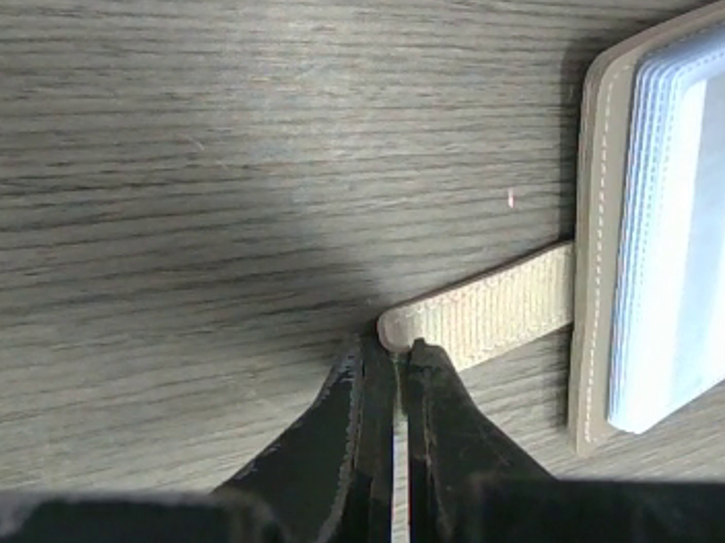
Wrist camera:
* **farther of point <229, 48> and point <456, 91>:** point <456, 91>
* **range point <114, 484> to point <239, 437> (centimeters):** 2.3
* **direct distance point <456, 91>–point <406, 383> (centimeters):** 4.9
